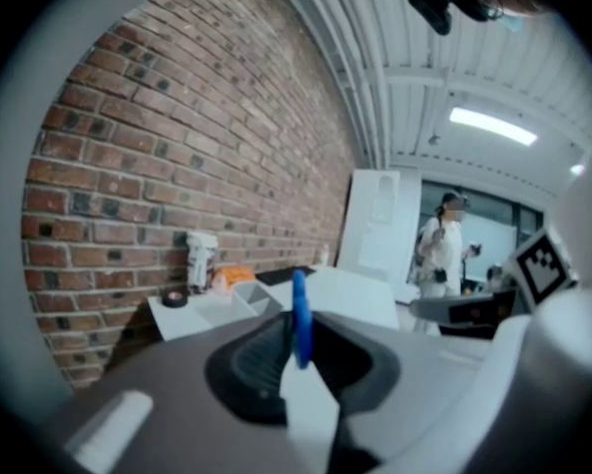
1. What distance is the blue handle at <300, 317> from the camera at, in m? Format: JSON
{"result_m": 0.095}
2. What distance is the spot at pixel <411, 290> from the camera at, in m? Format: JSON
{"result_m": 2.317}
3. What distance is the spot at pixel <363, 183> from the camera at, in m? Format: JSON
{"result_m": 1.718}
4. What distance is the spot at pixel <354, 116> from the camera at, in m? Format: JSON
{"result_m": 1.539}
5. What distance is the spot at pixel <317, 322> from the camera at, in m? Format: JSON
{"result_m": 0.090}
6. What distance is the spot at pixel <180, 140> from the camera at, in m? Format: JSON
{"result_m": 0.321}
